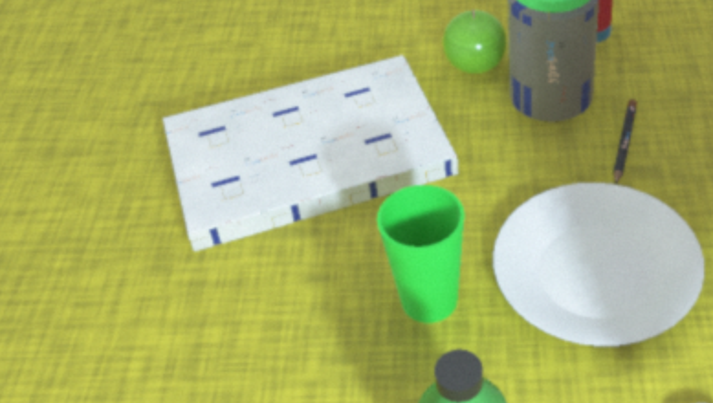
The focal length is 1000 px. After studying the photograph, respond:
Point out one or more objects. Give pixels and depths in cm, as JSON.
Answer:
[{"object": "box", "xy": [305, 151], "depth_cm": 97.7}, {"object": "pen", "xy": [624, 140], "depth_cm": 95.7}, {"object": "cup", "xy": [427, 266], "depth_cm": 78.5}, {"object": "jar", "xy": [552, 37], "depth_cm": 91.5}]

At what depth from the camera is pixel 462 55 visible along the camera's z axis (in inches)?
40.50

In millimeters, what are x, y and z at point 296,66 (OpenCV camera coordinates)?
(-66, -149, 1108)

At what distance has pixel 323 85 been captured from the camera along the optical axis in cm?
104.3

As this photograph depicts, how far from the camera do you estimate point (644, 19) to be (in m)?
1.098

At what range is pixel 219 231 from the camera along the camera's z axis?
0.930 meters

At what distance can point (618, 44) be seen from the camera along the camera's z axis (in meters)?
1.072

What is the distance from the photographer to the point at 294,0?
1.195 m

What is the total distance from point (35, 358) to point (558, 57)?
20.87 inches

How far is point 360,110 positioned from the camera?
1.009 meters

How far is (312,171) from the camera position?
957mm

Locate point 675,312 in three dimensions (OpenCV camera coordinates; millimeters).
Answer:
(260, 91, 804)
